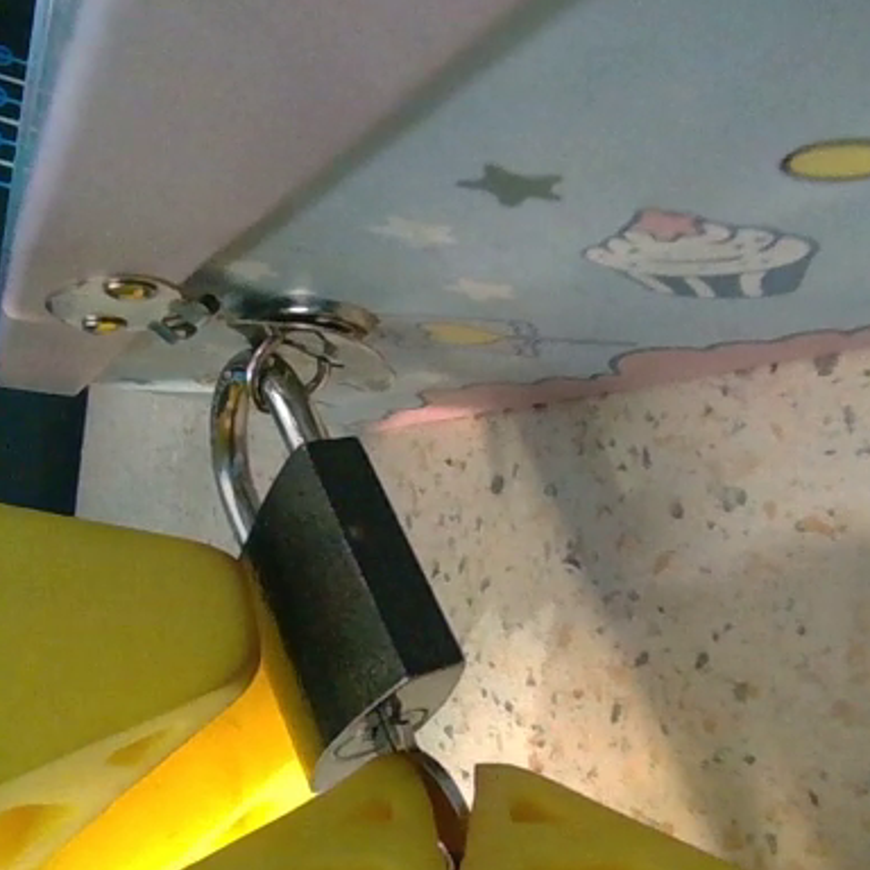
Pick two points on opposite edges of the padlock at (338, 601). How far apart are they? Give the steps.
True size ≈ 5.0 cm
Endpoints: (238, 355), (399, 749)
Size in the image = √((399 - 238)² + (749 - 355)²) = 426 px
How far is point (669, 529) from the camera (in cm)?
10.8
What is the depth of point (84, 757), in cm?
7.5
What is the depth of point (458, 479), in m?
0.155
